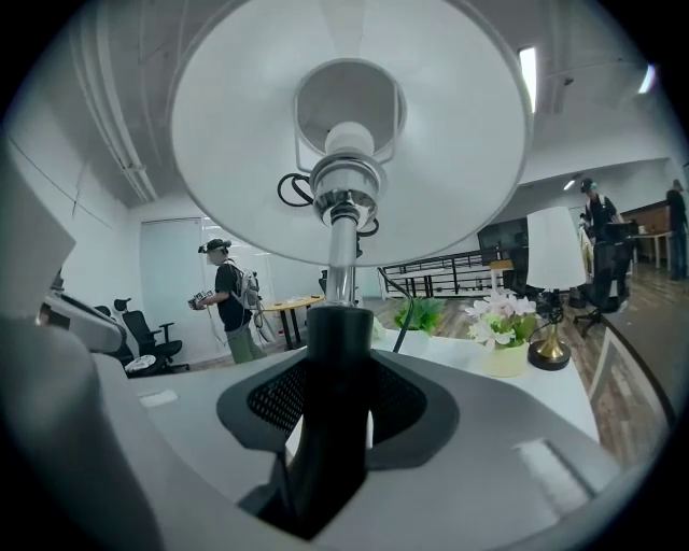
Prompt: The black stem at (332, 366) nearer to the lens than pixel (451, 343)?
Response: Yes.

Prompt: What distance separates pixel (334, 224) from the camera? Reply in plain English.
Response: It's roughly 11.0 cm from the lens.

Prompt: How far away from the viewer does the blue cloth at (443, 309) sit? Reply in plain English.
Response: I'd need a view that shows the blue cloth, and this one doesn't.

